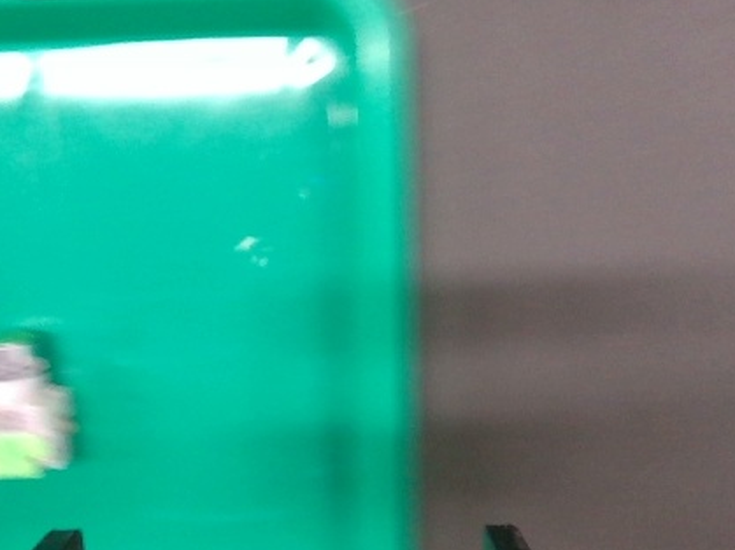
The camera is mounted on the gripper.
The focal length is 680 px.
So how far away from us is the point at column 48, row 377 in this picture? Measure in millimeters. 322 mm.
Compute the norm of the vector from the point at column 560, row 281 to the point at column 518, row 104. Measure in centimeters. 8.2 cm.
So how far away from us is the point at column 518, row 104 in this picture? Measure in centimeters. 30.7 cm.
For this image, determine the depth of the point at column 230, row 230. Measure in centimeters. 31.3 cm.
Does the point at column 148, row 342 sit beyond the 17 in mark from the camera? No.
